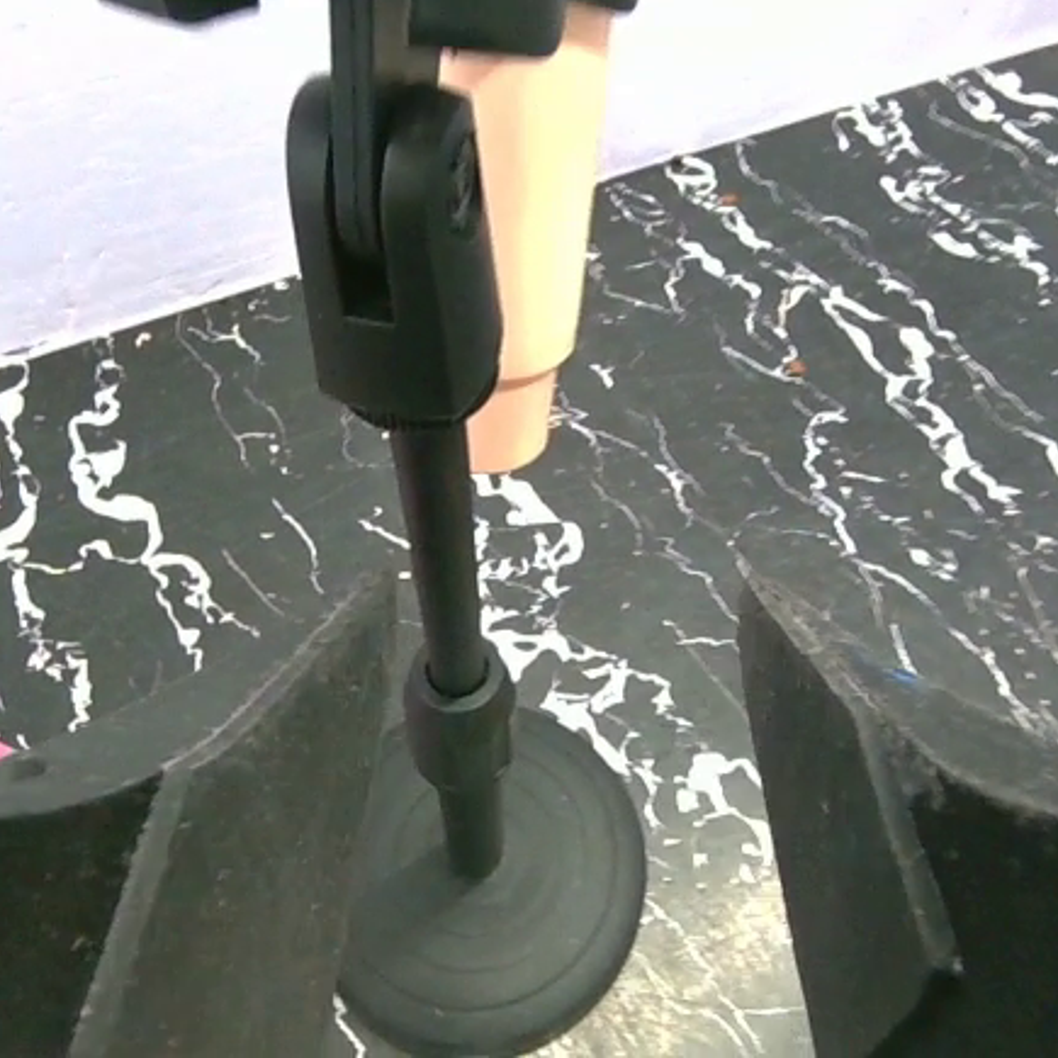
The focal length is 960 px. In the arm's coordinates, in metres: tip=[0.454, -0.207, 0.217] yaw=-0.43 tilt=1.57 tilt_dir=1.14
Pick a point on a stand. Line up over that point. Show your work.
Stand: at (502, 898)
Going straight down, the gripper lands at: (533, 936)
Offset right in the image ≈ -0.011 m
Offset up in the image ≈ 0.012 m
Image right, in the arm's axes = (cos(yaw), sin(yaw)) = (cos(-0.43), sin(-0.43)) = (0.909, -0.417)
Image up, in the arm's axes = (-sin(yaw), cos(yaw)) = (0.417, 0.909)
Move = offset right * image right + offset up * image up = -0.011 * (0.909, -0.417) + 0.012 * (0.417, 0.909) = (-0.005, 0.015) m
Target = tip + move = (0.454, -0.207) + (-0.005, 0.015) = (0.449, -0.192) m
Distance to move = sqrt((-0.005)^2 + 0.015^2) = 0.016 m
Lined up already (within 0.02 m)? 0.016 < 0.02, so yes
